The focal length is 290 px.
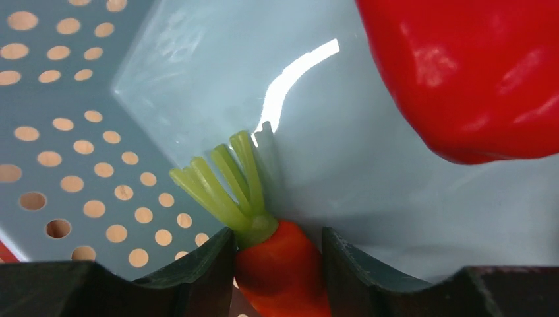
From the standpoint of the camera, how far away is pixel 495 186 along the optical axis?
0.114 metres

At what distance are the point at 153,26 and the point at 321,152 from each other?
105 mm

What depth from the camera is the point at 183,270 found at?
8.2 cm

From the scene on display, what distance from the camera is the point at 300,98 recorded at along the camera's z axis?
13.0 cm

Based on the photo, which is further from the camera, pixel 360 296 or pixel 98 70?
pixel 98 70

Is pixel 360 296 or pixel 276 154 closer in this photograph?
pixel 360 296

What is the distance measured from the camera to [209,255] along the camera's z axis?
95mm

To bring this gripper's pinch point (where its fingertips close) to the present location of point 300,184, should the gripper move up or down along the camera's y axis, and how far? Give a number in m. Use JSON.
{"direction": "up", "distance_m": 0.025}

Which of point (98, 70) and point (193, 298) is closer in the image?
point (193, 298)

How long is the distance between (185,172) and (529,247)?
154mm

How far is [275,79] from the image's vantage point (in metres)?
0.131

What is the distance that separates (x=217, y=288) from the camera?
0.316ft

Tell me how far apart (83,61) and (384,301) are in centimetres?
16.5

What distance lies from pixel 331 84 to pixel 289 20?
0.032 metres

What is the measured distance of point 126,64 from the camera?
6.19 inches

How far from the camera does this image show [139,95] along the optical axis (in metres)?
0.160

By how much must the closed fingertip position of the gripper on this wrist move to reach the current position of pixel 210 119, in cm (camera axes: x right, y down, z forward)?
(-3.7, -5.8, 0.5)

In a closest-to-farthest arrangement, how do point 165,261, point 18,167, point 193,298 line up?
1. point 193,298
2. point 18,167
3. point 165,261

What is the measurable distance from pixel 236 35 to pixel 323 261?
115mm

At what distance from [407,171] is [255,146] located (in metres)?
0.073

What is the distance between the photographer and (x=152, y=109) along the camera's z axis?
160mm

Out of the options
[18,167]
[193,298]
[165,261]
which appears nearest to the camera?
[193,298]

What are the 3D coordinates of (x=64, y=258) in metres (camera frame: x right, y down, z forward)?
(-0.083, 0.036, 0.107)

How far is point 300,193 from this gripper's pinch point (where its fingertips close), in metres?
0.022

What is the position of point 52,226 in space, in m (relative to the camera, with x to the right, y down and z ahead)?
(-0.090, 0.025, 0.109)

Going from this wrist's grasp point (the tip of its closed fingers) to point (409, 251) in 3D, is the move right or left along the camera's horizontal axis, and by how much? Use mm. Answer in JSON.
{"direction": "right", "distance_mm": 62}

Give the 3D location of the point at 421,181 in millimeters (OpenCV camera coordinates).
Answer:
(60, 9, 124)
